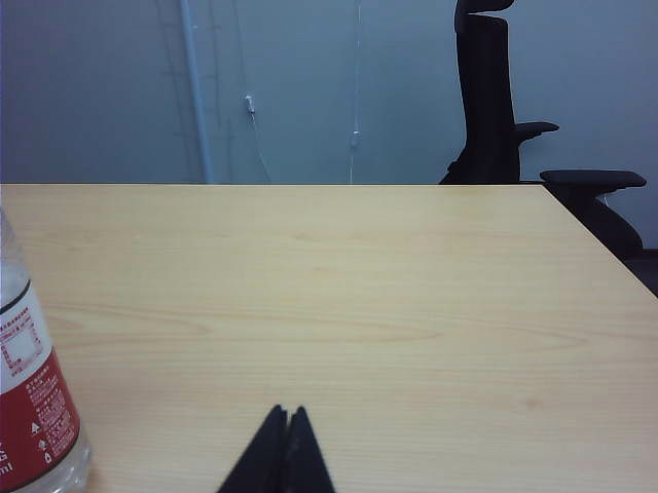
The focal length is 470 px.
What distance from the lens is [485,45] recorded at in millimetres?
1144

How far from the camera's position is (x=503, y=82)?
3.834ft

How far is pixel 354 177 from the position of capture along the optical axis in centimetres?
189.7

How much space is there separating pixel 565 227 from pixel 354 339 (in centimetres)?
33.9

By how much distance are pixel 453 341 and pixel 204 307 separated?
22.1 centimetres

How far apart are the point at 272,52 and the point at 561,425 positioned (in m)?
1.694

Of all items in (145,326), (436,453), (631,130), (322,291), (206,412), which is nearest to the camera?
(436,453)

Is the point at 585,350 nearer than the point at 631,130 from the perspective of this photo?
Yes

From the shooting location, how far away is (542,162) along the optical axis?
1774mm

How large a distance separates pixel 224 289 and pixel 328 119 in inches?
57.59

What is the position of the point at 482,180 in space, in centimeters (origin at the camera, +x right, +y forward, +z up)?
(39.7, 125.9, 17.4)

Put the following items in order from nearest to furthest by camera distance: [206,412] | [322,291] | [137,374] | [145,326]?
[206,412] < [137,374] < [145,326] < [322,291]

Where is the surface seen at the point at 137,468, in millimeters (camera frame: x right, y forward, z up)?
(-116, 276, -131)

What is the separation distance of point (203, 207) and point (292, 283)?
0.249 meters

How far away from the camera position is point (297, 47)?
171.8cm

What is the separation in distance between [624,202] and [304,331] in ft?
6.080

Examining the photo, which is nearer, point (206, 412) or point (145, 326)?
point (206, 412)

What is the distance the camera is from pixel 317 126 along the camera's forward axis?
182.8 centimetres

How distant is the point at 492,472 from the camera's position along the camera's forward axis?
0.269 metres

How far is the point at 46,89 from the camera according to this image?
180.5 centimetres

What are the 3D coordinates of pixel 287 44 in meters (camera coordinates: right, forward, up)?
(-0.174, 1.717, 0.734)

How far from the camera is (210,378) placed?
34.3 cm

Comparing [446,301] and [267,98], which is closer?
[446,301]
